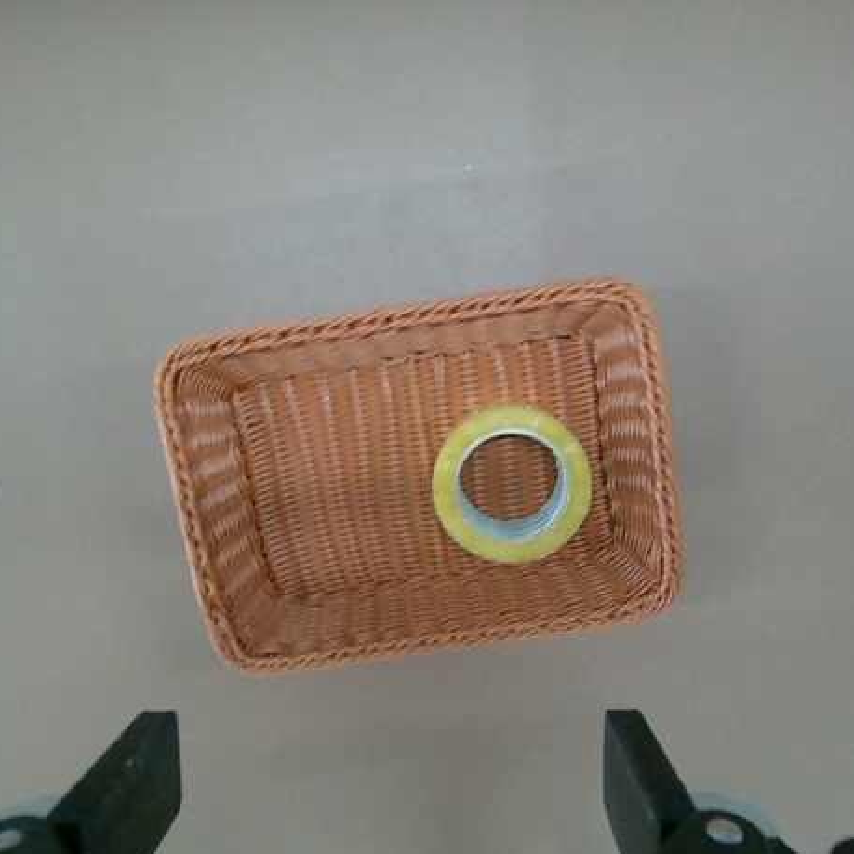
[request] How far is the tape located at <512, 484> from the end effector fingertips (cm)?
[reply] I'd put it at 39.5 cm.
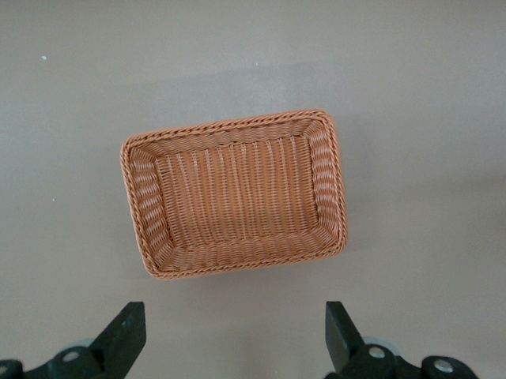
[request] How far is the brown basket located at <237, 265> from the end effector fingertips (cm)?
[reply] I'd put it at 34.9 cm.
